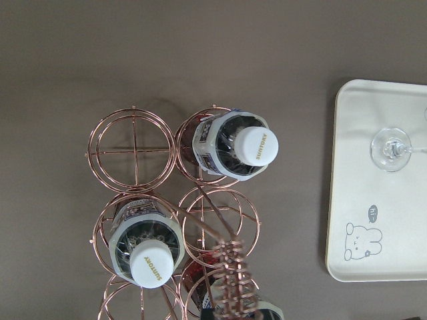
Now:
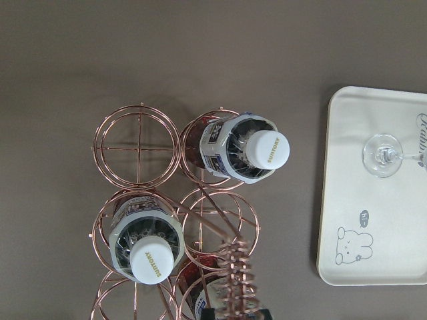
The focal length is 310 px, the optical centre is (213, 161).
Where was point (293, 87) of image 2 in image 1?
[299, 81]
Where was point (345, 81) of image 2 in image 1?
[352, 74]
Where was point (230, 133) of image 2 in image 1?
moved
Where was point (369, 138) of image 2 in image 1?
[377, 132]
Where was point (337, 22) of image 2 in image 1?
[343, 14]
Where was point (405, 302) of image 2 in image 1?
[415, 297]
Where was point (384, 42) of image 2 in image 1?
[391, 34]
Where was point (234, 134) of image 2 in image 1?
moved
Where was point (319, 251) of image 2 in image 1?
[328, 247]
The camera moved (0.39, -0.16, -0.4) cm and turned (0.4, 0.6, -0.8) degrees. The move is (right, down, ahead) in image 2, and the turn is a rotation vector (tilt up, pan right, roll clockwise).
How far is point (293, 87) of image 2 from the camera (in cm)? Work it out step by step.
Match in image 1: (299, 81)
Lens distortion: small
Corrected for the turn = (299, 81) rotated by (-0.4, -0.6, 0.8) degrees = (296, 85)
Shift in x = 296 - 293 = 3 px, too small to triangulate
Depth: about 46.5 cm
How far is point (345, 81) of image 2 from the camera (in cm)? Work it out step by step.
Match in image 1: (352, 74)
Lens distortion: small
Corrected for the turn = (352, 74) rotated by (-0.4, -0.6, 0.8) degrees = (349, 79)
Shift in x = 349 - 345 = 4 px, too small to triangulate
Depth: about 47.7 cm
